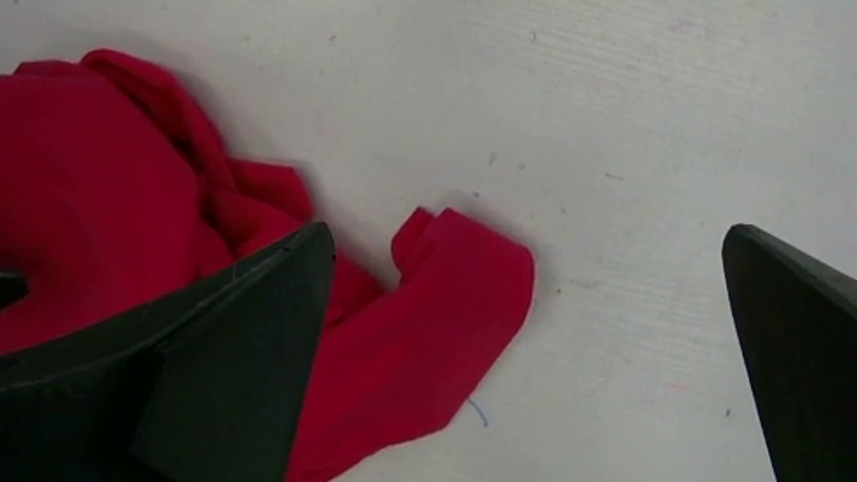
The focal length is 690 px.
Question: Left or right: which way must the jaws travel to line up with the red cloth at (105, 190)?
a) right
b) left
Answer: b)

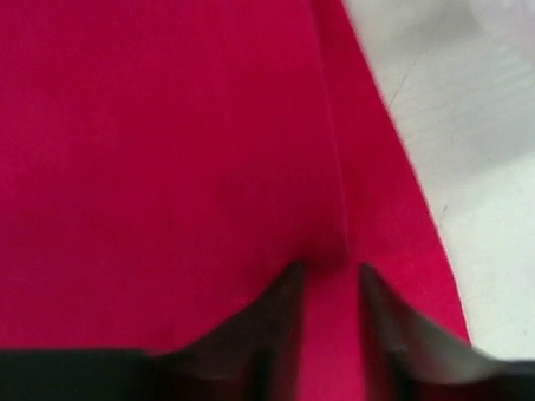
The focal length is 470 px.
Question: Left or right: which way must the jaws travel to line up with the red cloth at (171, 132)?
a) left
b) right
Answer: a)

